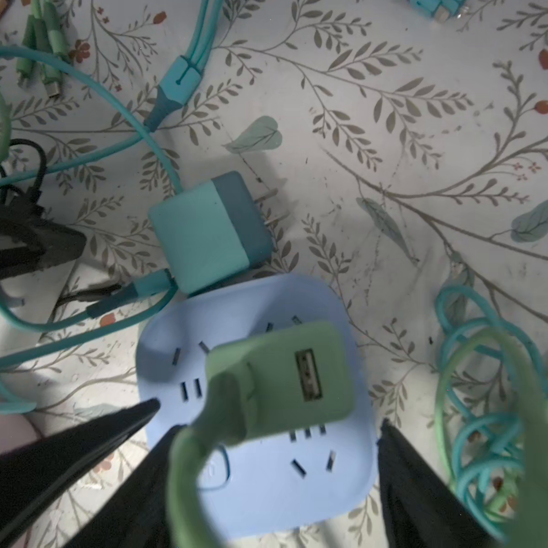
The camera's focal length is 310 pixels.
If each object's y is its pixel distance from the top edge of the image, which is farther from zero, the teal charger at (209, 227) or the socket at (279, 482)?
The socket.
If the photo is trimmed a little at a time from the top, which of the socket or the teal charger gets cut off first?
The teal charger.
